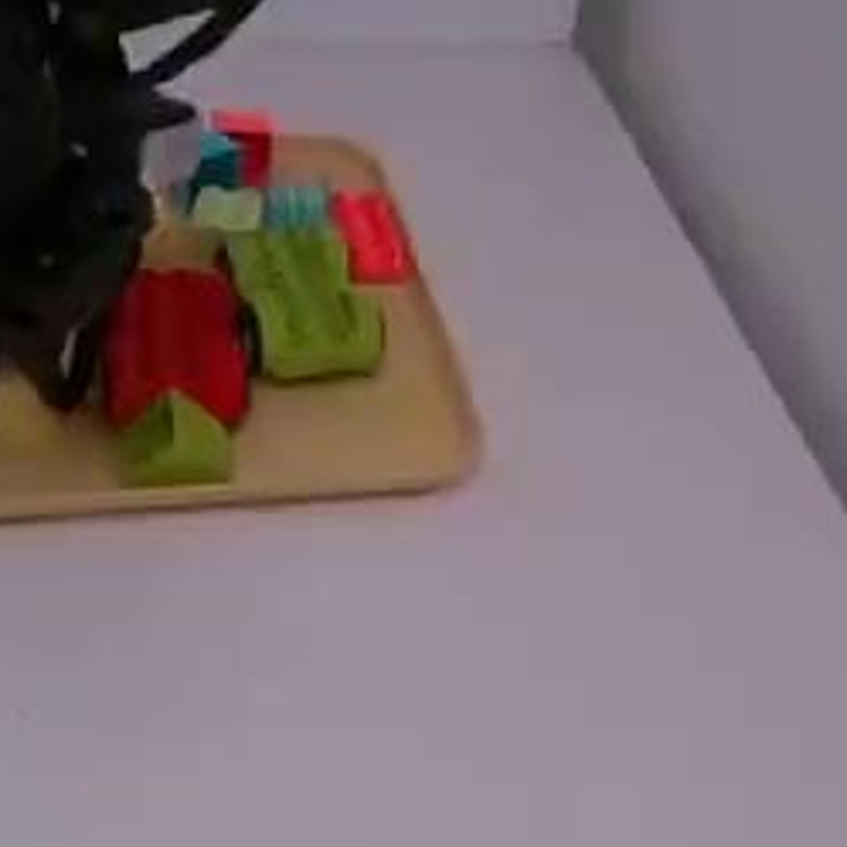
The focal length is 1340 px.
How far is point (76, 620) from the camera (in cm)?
49.9
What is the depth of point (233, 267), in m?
0.612
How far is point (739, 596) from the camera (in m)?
0.540
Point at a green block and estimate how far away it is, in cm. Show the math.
Location: (178, 447)
Edges: (124, 438), (229, 438)
Size in pixels = 229 - 124 = 105 px
True size ≈ 4.3 cm
Distance from the camera = focal length × true size / size in pixels = 1340 × 4.3 / 105 = 54.9 cm
